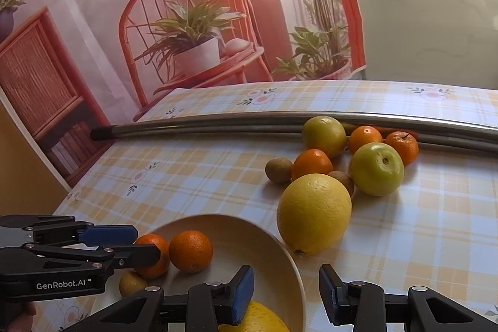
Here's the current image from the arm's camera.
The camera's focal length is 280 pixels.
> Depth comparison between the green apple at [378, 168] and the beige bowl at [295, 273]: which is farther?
Depth comparison of the green apple at [378, 168] and the beige bowl at [295, 273]: the farther is the green apple.
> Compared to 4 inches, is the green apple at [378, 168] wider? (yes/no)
No
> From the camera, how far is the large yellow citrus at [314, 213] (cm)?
The distance between the lens and the large yellow citrus at [314, 213] is 19.3 centimetres.
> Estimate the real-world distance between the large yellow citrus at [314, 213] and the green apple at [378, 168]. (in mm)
The distance of the large yellow citrus at [314, 213] from the green apple at [378, 168] is about 70 millimetres.
